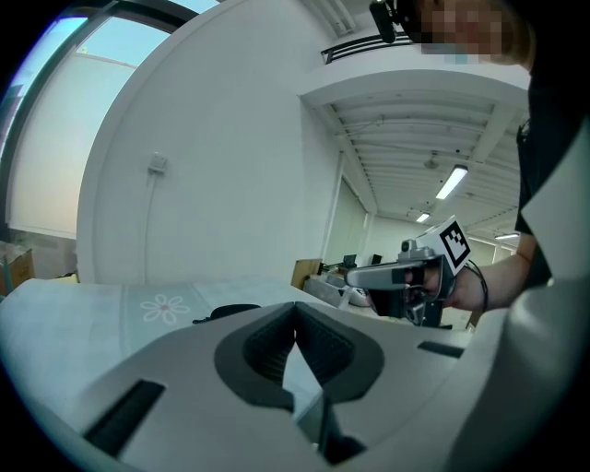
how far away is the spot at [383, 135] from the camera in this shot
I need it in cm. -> 154.6 centimetres.
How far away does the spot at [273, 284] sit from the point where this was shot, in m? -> 0.702 metres.
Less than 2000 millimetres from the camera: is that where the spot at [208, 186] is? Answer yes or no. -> Yes.
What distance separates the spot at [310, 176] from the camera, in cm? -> 146.7 centimetres.
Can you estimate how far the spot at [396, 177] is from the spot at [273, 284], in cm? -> 326.3 centimetres.
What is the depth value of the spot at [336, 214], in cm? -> 257.2 centimetres.
